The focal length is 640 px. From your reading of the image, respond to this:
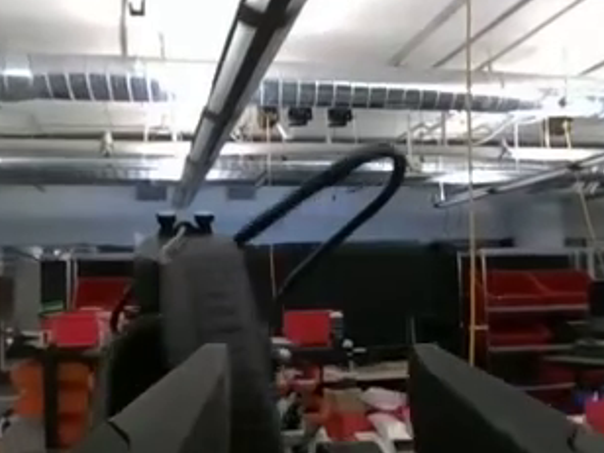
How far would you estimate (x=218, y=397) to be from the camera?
8.4 centimetres

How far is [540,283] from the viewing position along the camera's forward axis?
5054 millimetres

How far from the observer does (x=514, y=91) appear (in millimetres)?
4638

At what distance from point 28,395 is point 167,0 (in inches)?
87.24

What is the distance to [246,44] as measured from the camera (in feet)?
7.599

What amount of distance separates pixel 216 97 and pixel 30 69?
4.968ft

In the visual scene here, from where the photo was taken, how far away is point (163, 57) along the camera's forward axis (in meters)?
4.063

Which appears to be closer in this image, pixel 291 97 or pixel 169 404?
pixel 169 404

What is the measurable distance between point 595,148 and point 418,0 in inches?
103.49

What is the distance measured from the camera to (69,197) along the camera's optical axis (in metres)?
5.392

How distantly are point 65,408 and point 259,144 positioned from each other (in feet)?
10.058

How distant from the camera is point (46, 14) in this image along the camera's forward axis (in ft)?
11.594

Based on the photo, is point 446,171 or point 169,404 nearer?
point 169,404

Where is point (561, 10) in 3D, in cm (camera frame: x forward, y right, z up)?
(396.8, 154.8, 128.8)

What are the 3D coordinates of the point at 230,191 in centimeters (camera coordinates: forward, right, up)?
(555.2, -64.0, 30.5)

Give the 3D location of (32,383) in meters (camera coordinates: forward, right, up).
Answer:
(2.469, -1.103, -0.640)

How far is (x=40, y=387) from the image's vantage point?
245.5 cm

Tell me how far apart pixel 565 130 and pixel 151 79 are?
3359mm

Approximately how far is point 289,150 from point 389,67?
1074 millimetres

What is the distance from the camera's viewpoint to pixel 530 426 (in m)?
0.074
